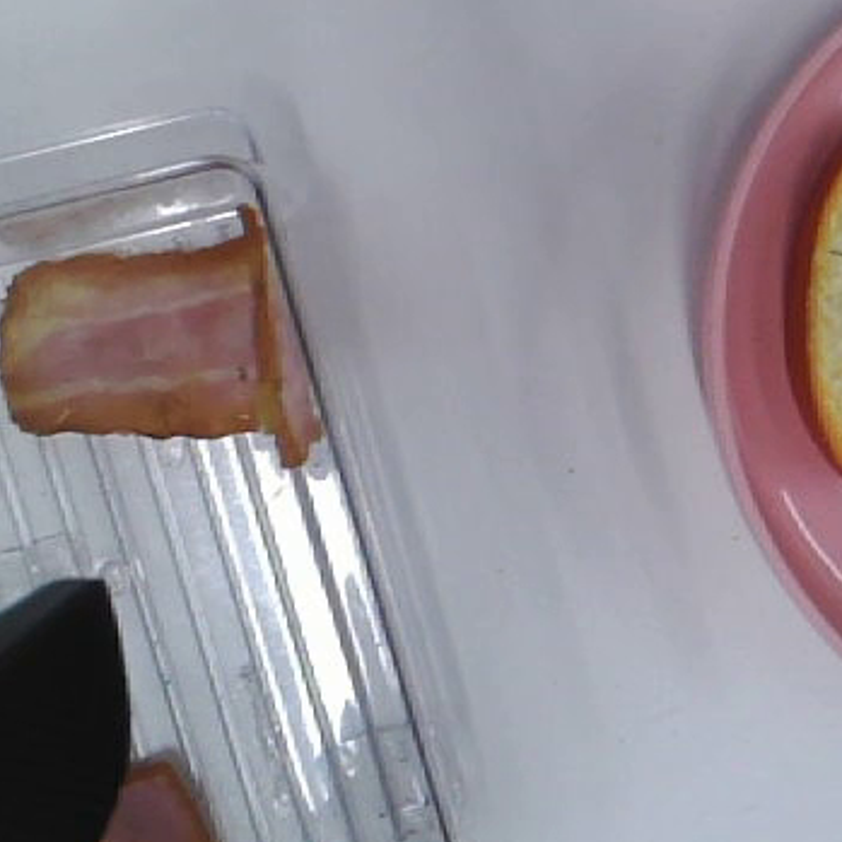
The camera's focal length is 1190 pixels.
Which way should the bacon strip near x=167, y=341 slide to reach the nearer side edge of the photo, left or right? left
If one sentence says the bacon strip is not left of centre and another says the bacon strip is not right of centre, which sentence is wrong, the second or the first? the first
